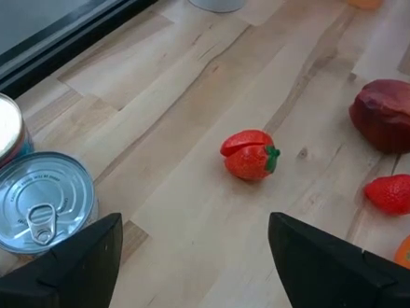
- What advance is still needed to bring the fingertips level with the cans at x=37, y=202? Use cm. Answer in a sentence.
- Looking down the gripper's axis, the fingertips are behind the cans at x=37, y=202 by 11 cm.
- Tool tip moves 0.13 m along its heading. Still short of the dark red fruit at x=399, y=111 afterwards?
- Yes.
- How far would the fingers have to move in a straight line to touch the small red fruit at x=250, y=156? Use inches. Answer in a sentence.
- The straight-line distance between the gripper tips and the small red fruit at x=250, y=156 is 6 in.
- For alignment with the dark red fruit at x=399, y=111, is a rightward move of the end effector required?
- Yes.
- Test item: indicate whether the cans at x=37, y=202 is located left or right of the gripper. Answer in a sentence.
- To bring the tool in line with the cans at x=37, y=202, nudge it left.
